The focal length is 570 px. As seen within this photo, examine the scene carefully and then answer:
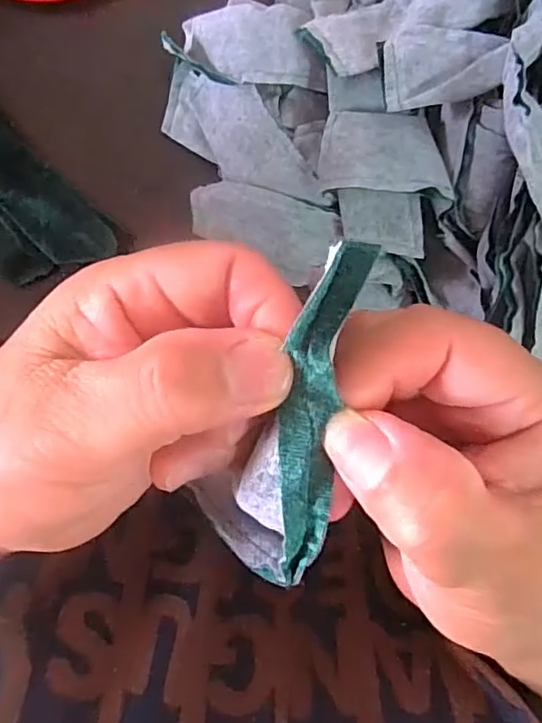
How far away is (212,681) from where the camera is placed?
0.190 metres

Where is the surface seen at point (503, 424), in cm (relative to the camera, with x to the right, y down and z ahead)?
(5.8, 1.4, 14.7)

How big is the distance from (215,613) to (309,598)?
0.110 feet

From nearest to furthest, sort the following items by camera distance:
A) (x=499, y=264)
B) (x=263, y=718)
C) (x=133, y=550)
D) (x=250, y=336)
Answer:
1. (x=250, y=336)
2. (x=263, y=718)
3. (x=133, y=550)
4. (x=499, y=264)

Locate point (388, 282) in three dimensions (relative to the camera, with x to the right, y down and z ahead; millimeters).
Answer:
(84, -58, 404)

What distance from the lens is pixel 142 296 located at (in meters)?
0.146

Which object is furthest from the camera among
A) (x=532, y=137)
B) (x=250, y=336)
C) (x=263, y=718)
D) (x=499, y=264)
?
(x=499, y=264)

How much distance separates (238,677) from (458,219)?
0.927 ft

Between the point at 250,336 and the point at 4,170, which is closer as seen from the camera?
the point at 250,336

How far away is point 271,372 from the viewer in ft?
0.446

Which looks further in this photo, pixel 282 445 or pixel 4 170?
pixel 4 170

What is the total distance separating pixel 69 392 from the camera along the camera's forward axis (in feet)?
0.454

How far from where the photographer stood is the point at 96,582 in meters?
0.196

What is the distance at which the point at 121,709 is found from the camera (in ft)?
0.555

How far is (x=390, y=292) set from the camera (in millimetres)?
420

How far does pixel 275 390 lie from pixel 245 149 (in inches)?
10.57

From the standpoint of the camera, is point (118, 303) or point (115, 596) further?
point (115, 596)

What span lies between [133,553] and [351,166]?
238mm

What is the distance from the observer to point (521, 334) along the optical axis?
37.3 centimetres

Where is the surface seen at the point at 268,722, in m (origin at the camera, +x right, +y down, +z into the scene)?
(-0.001, 0.102, 0.184)

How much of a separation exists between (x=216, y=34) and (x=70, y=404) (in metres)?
0.310

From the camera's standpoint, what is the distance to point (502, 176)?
0.325 m

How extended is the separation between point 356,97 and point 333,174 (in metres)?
0.050
